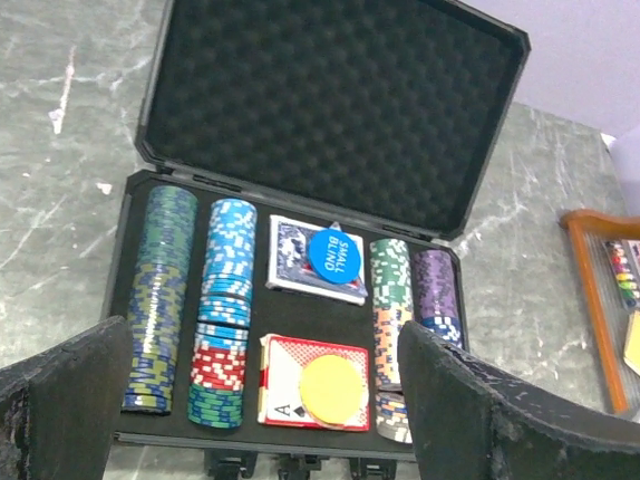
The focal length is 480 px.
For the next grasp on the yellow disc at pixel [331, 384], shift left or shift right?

right

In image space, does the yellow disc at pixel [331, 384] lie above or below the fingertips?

below

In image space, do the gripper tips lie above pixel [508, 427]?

yes

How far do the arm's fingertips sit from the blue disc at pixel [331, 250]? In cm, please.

roughly 26.4 centimetres

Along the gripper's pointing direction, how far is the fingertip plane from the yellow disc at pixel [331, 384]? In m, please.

roughly 0.081 metres

